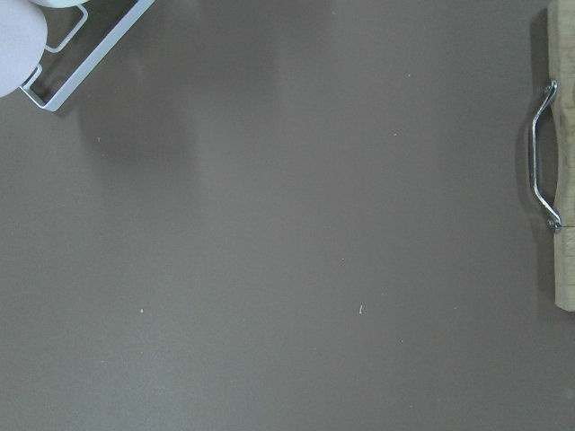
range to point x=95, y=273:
14.4 inches
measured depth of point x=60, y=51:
14.1 inches
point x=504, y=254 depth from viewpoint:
13.2 inches
